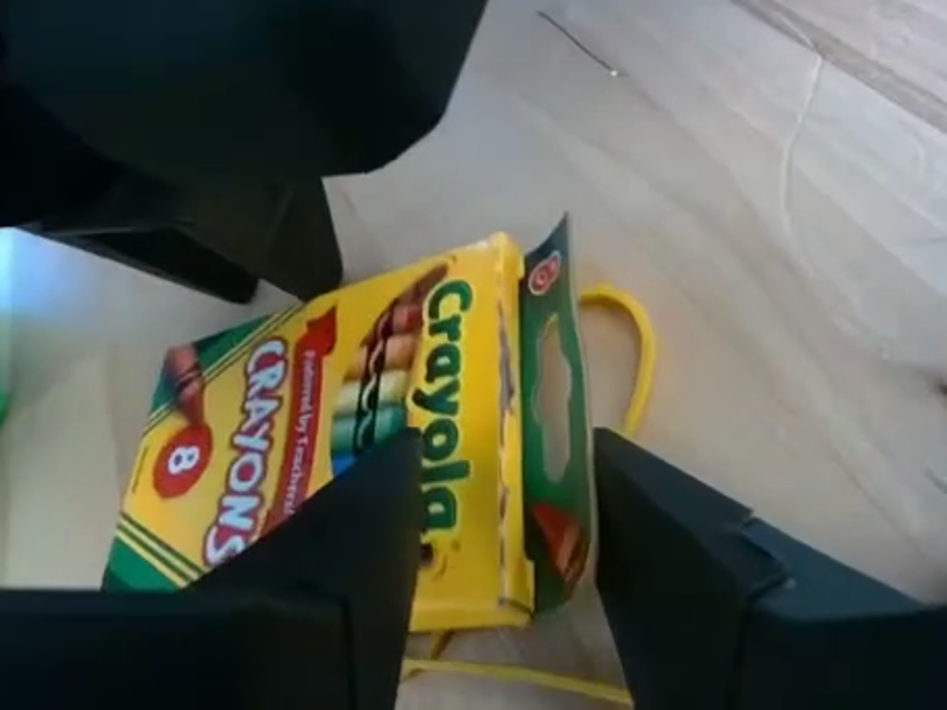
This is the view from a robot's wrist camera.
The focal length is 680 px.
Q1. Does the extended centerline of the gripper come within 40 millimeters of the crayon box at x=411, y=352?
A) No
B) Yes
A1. B

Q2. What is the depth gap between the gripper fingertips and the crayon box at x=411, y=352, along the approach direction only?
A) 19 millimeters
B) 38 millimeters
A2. A

